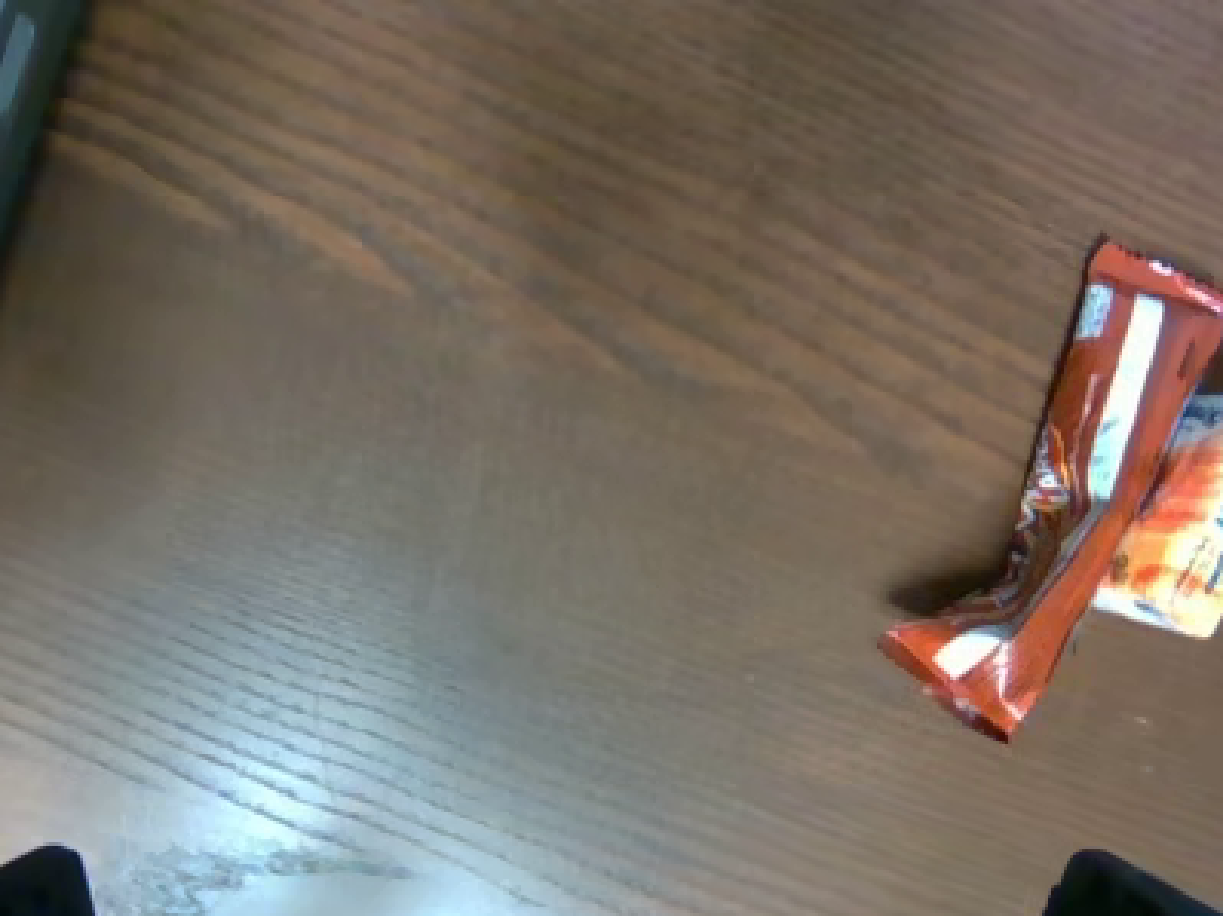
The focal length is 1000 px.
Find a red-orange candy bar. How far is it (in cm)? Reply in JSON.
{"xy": [976, 654], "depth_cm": 31.3}
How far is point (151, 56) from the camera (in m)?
0.31
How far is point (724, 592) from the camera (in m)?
0.34
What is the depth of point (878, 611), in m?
0.34
